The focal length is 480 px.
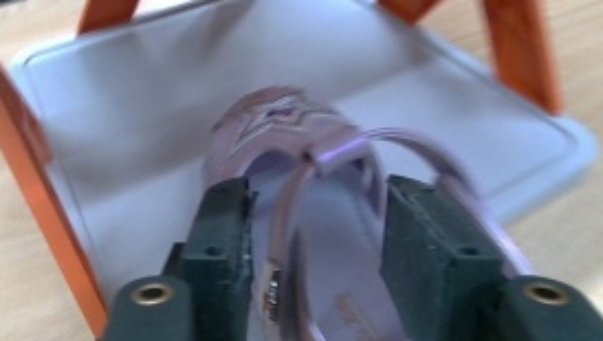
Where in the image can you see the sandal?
[331,256]

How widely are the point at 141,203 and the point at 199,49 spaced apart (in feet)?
0.42

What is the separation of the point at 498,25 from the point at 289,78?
114mm

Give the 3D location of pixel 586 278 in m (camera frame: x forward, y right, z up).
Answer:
(0.198, 0.115, -0.044)

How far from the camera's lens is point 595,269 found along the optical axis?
201mm

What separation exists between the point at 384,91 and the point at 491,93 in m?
0.06

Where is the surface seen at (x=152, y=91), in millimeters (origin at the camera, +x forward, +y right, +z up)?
(273, -86, 46)

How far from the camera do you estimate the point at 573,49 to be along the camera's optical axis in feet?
1.05

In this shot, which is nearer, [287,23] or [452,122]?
[452,122]

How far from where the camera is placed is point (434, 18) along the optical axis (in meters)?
0.35

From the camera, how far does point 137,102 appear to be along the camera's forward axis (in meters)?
0.27

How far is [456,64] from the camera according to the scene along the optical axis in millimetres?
289

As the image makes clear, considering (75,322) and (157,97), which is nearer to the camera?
(75,322)

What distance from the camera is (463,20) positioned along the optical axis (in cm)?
34.5

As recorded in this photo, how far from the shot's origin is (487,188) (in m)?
0.22

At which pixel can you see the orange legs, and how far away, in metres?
[9, 113], 0.150 metres

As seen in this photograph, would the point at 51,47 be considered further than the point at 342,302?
Yes

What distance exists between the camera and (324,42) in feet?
1.01

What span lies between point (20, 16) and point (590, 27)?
0.41 metres
